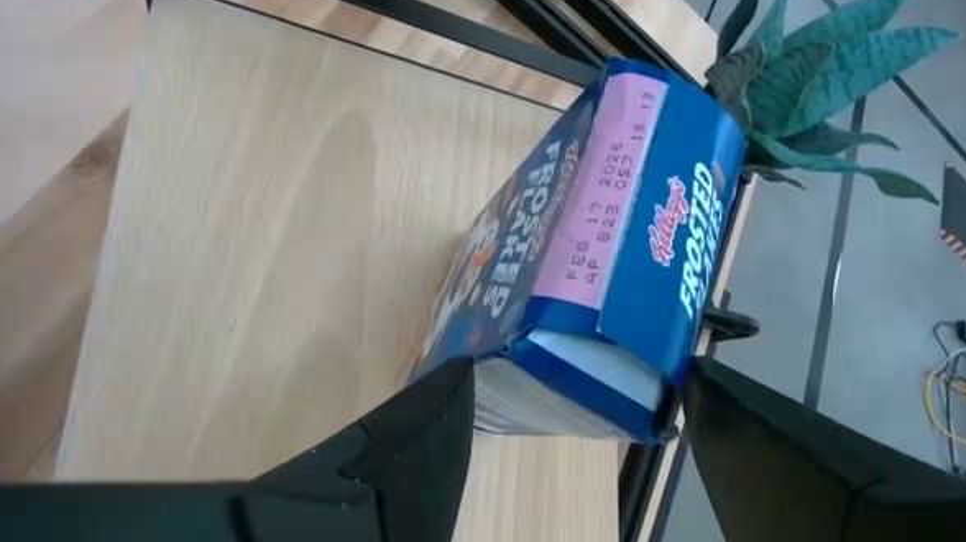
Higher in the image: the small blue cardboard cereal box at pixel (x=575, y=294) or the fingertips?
the small blue cardboard cereal box at pixel (x=575, y=294)

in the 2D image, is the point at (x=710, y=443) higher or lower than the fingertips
lower

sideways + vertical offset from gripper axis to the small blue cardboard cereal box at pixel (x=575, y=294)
left: 0.2 cm and up: 2.1 cm

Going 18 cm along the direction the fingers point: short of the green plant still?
yep

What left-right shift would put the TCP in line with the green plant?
right: 15.6 cm

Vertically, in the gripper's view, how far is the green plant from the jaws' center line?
up: 6.4 cm

